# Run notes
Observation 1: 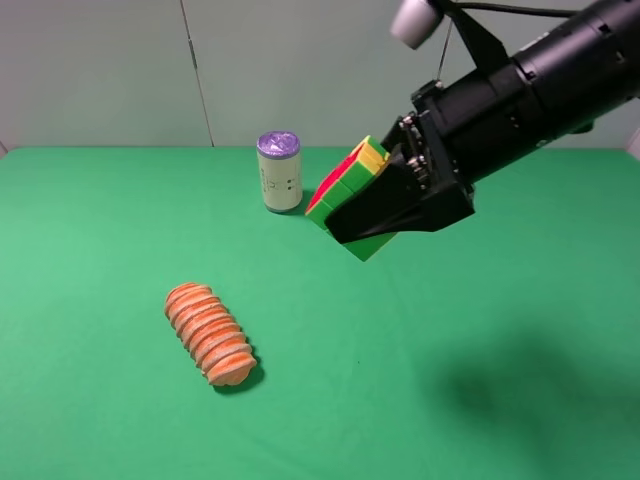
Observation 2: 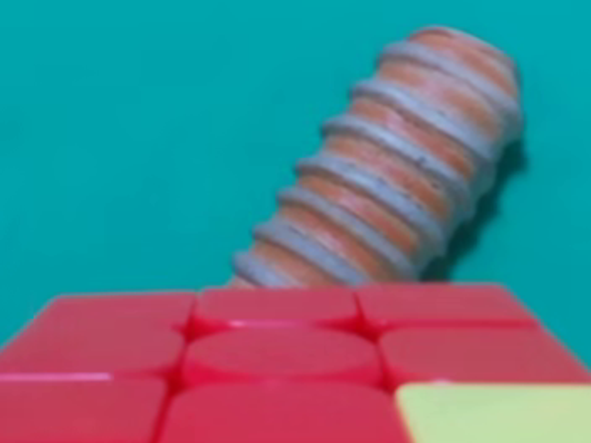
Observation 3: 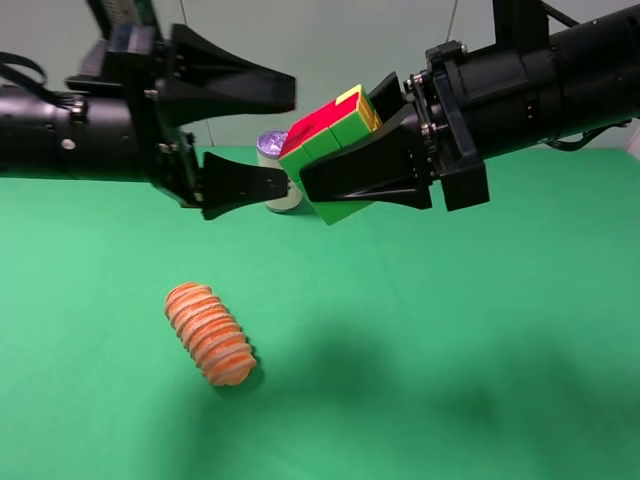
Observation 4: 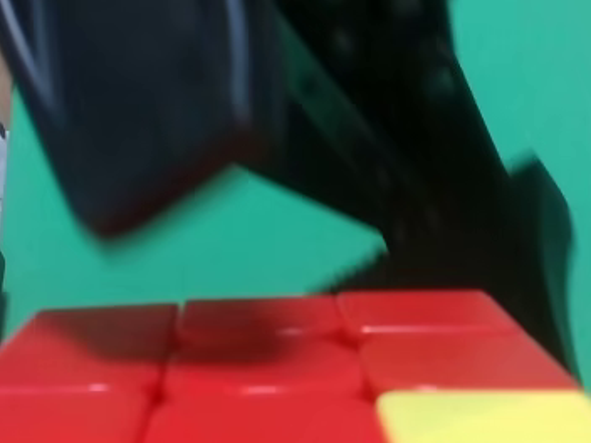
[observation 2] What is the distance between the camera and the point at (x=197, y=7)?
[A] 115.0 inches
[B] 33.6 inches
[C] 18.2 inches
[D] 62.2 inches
C
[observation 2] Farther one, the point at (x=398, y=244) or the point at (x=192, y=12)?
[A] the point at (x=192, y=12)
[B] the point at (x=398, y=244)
A
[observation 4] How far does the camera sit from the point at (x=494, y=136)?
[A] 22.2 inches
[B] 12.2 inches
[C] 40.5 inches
A
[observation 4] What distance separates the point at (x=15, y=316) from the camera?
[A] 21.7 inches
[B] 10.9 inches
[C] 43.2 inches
A
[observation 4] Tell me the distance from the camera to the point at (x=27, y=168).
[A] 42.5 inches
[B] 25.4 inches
B
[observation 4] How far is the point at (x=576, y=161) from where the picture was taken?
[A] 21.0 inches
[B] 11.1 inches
A
